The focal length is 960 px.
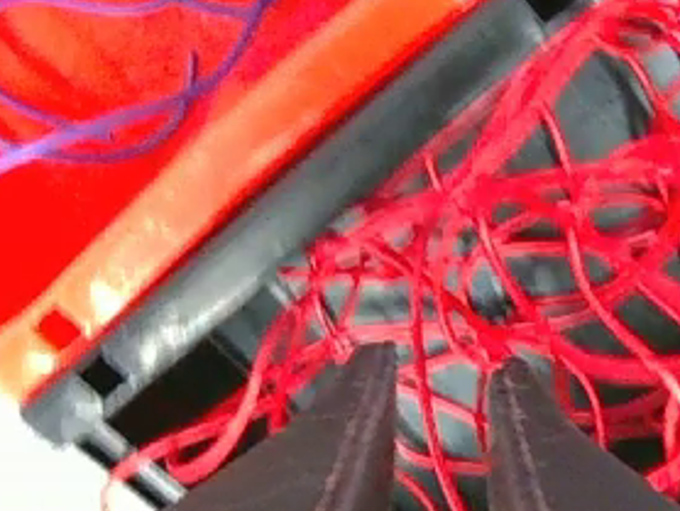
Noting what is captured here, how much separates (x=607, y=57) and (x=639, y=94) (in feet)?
0.034

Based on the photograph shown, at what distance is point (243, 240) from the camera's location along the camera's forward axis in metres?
0.141

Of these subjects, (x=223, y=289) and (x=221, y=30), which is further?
(x=221, y=30)

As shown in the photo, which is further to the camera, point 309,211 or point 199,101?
point 199,101

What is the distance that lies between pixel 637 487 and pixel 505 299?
0.405 ft

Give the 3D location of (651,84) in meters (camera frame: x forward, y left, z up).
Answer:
(0.191, -0.064, 0.035)

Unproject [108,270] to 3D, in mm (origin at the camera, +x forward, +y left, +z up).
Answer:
(147, 34, -2)

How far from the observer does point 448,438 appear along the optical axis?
23.1 cm

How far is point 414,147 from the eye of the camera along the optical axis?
131 mm

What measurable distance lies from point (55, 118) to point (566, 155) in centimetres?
11.3

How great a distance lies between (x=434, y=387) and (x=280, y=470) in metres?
0.133

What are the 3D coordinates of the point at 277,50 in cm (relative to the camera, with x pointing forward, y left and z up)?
(20.5, 1.3, 4.3)

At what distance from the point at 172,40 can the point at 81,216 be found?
0.046 meters

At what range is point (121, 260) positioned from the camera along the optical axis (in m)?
0.146

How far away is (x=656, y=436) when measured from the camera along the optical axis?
213 millimetres

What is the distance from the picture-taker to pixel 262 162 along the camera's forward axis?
13.6cm

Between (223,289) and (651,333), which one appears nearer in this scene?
(223,289)

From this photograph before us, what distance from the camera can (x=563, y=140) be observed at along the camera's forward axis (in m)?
0.200

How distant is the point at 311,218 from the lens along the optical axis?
138 mm

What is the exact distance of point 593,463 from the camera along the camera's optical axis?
0.312 ft
